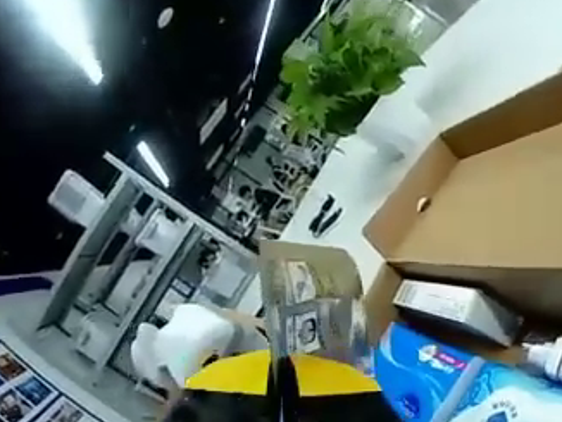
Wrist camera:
1. From where this photo was taken, how far away is the point at (0, 278)? Round it.
roughly 231 centimeters
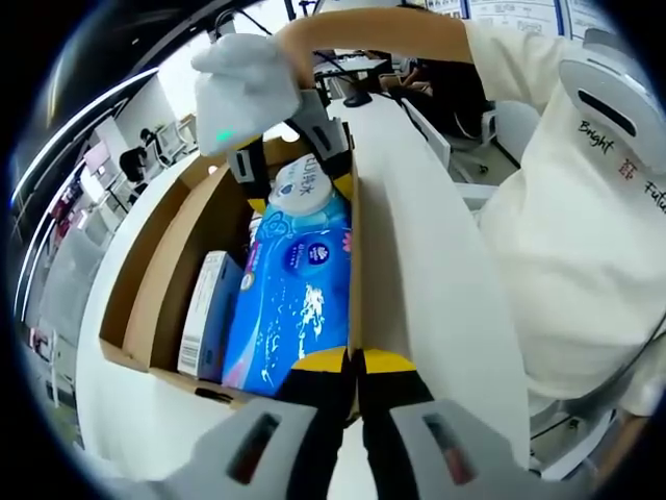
2. From where this photo was taken, how far away is the point at (362, 238)? Round it.
roughly 25 centimeters
